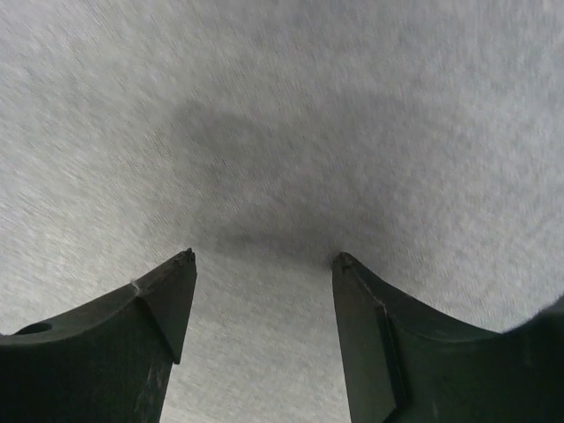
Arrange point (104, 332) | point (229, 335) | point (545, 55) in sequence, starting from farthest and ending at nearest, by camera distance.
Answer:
point (229, 335) → point (545, 55) → point (104, 332)

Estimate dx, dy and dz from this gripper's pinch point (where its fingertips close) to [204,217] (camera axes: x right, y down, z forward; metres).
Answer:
(-0.023, -0.017, 0.005)

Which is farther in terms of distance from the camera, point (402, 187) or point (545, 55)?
point (402, 187)

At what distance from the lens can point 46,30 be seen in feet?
0.42

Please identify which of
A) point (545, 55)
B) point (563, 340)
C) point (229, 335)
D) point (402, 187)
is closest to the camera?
point (563, 340)

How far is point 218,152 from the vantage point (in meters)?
0.14

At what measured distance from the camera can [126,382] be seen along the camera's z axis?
77 mm

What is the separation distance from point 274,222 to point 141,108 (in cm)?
6.4

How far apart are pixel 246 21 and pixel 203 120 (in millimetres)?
36

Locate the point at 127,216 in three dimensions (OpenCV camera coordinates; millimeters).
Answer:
(-65, 2, 160)

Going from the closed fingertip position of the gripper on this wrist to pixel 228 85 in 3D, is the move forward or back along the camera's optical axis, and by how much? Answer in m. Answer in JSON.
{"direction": "back", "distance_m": 0.022}

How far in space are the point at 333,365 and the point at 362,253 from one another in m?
0.07

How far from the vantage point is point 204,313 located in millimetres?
180

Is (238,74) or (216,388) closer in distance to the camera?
(238,74)

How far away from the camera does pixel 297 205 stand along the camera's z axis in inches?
5.67

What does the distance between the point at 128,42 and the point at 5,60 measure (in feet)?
0.16

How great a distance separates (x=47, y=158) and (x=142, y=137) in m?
0.04

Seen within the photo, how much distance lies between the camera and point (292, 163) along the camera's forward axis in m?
0.14

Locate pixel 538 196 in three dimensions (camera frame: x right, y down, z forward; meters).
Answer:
(0.086, -0.005, 0.127)

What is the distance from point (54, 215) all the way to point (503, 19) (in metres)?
0.18

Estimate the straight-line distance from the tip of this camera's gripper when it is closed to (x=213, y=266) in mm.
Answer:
27

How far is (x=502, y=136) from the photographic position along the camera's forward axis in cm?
12.0

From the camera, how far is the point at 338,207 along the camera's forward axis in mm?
142

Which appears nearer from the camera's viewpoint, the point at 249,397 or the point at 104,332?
the point at 104,332

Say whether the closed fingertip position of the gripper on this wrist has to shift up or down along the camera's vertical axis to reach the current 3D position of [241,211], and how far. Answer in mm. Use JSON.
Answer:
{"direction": "up", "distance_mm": 19}

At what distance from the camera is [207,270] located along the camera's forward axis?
0.548 ft

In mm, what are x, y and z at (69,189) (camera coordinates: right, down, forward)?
(-89, -9, 158)
